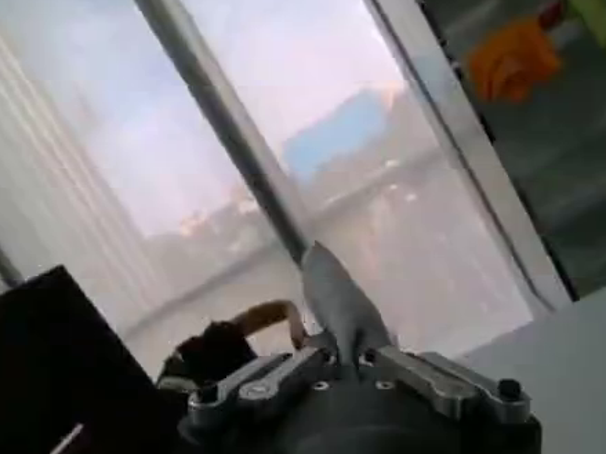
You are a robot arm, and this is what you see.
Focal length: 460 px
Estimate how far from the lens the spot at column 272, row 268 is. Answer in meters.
1.91 m
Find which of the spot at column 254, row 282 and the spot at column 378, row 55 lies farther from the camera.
the spot at column 254, row 282
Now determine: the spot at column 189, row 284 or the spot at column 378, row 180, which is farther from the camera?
the spot at column 189, row 284
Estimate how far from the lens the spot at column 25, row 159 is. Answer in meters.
1.97 m
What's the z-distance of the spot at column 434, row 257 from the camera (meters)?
1.75 m
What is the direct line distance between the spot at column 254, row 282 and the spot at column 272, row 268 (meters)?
0.10 m
